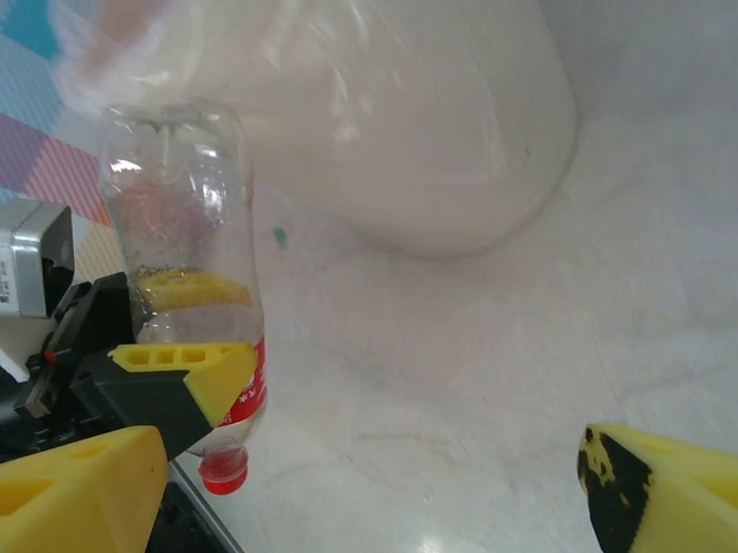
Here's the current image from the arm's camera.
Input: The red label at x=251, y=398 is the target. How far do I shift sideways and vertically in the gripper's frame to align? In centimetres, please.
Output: 6.4 cm to the left, then 9.8 cm down
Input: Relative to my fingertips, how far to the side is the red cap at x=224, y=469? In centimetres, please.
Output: 9.1 cm to the left
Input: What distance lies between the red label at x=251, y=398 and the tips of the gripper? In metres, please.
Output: Roughly 0.174 m
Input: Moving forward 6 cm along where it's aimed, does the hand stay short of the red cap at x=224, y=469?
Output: Yes
